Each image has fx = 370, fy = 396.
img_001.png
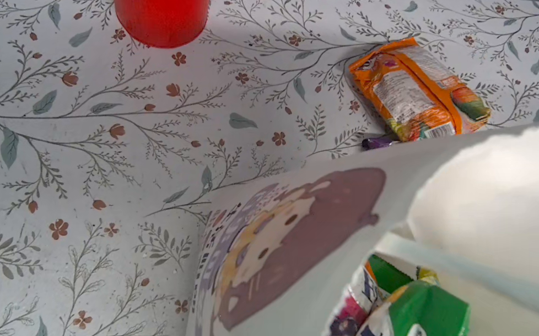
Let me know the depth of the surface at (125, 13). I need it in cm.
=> 39.3 centimeters
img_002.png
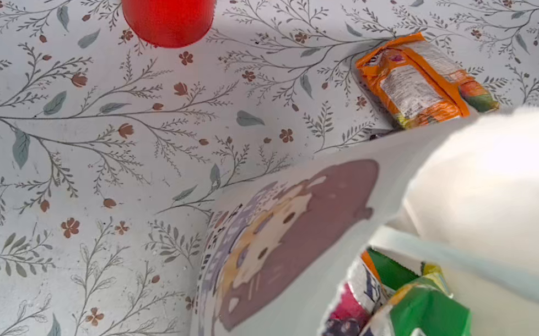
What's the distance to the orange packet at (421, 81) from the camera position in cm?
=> 43.1 centimeters
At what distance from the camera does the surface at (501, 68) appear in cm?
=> 53.1 centimeters
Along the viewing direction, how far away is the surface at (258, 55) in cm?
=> 44.9 centimeters
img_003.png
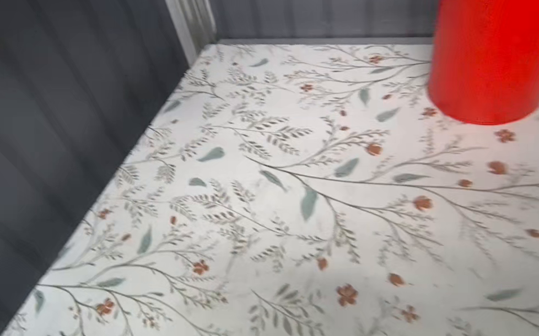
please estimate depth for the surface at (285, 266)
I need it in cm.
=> 31.4 centimeters
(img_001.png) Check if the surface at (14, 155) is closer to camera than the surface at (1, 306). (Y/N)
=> N
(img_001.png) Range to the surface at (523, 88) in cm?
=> 53.7 centimeters
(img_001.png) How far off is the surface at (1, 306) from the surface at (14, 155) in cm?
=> 12.9 centimeters
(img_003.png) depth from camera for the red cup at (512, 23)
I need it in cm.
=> 30.8 centimeters
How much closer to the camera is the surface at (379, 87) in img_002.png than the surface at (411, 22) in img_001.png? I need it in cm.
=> 9.2 centimeters
